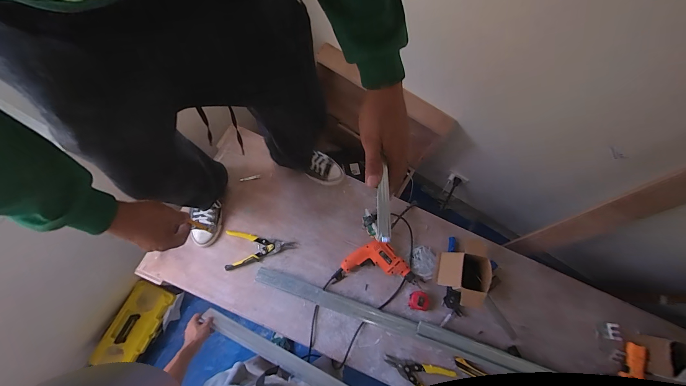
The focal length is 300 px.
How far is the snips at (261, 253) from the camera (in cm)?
105.1
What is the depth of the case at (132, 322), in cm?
138.3
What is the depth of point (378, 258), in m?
1.030
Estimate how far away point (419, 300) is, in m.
1.001
